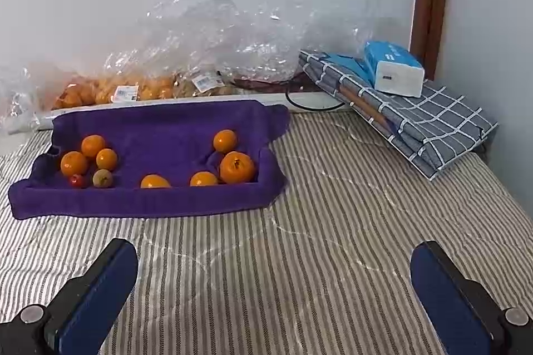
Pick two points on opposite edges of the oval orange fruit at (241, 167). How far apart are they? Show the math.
True span ≈ 4.3 cm
Edge pixels: (219, 167), (255, 167)
Apparent span = 255 − 219 = 36 px
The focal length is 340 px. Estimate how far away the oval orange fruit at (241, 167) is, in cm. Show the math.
Depth = focal length × true span / apparent span = 340 × 4.3 / 36 = 40.6 cm
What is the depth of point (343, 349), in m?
0.259
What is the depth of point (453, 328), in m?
0.077
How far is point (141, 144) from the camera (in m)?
0.504
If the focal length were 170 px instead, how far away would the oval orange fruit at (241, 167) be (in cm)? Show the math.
Depth = focal length × true span / apparent span = 170 × 4.3 / 36 = 20.3 cm
